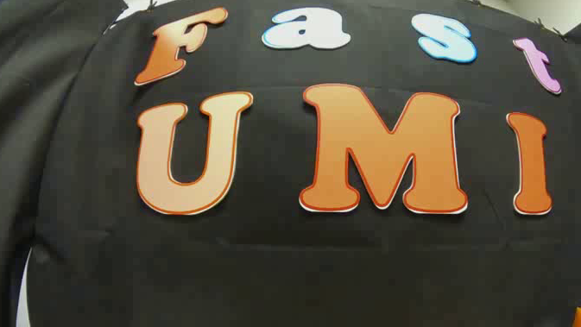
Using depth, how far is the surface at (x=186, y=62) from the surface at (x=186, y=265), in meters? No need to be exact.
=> 0.59 m.
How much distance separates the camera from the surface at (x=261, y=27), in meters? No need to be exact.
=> 0.71 m.
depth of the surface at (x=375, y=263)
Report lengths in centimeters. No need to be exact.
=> 52 cm.
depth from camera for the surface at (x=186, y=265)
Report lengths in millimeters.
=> 541 mm.
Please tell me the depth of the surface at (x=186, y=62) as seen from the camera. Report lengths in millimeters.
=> 685 mm.
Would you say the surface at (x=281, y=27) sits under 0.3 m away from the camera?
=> No.
